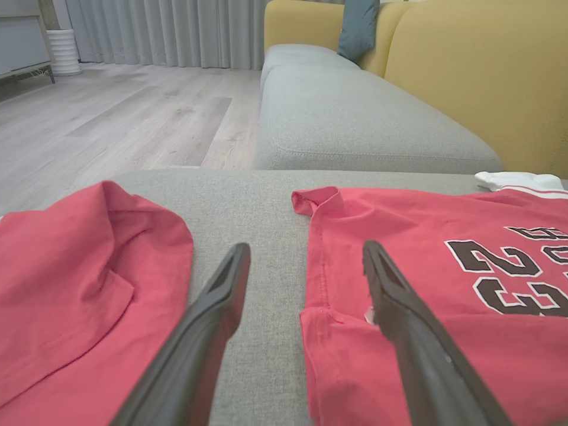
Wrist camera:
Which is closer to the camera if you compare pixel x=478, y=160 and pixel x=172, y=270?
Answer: Between pixel x=478, y=160 and pixel x=172, y=270, the one more in the foreground is pixel x=172, y=270.
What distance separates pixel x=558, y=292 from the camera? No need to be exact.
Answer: Along the camera's viewing axis, pixel x=558, y=292 is 215 mm out.
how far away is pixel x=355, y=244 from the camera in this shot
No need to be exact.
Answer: From the lens, pixel x=355, y=244 is about 251 mm away.
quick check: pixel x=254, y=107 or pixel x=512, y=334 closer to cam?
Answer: Out of pixel x=254, y=107 and pixel x=512, y=334, closest to the camera is pixel x=512, y=334.
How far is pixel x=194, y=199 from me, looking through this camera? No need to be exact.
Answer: The range from the camera to pixel x=194, y=199 is 346 mm.
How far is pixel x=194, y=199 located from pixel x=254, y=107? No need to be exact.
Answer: The distance separating pixel x=194, y=199 and pixel x=254, y=107 is roughly 1893 mm.
